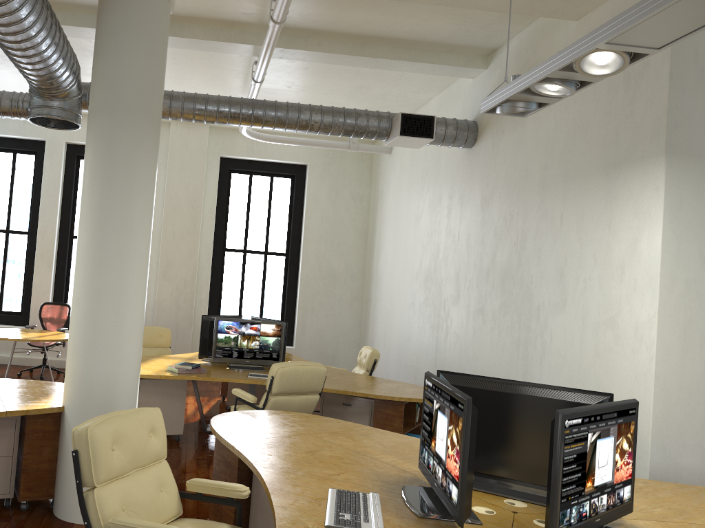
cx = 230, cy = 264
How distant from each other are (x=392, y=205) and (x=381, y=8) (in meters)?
4.26

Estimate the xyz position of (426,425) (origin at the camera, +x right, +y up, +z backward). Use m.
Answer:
(0.98, -0.81, -3.05)

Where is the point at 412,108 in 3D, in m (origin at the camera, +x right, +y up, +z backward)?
(2.65, 2.27, -8.87)

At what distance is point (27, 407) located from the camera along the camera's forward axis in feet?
13.3

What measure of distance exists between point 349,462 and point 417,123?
447cm

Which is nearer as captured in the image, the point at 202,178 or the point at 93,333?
the point at 93,333

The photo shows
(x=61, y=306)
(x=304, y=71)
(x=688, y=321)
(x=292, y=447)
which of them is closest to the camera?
(x=292, y=447)

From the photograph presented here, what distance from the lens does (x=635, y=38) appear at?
2698mm

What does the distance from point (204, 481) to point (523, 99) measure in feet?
9.24

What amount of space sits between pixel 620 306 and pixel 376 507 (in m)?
2.91

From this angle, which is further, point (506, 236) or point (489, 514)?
point (506, 236)

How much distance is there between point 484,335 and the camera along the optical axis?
6.38 m

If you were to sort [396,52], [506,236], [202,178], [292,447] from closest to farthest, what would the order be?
[292,447], [506,236], [396,52], [202,178]

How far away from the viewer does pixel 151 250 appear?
1073 centimetres

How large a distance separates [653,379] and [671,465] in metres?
0.58

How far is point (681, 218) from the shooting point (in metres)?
4.09

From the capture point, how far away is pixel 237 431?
386 cm

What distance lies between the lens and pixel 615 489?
258cm

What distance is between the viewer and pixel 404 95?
27.4 feet

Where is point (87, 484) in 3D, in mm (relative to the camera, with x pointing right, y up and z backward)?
(-611, -945, -2614)

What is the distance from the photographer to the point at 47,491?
422 centimetres

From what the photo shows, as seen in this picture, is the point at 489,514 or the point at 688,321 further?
the point at 688,321

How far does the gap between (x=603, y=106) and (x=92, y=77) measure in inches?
154
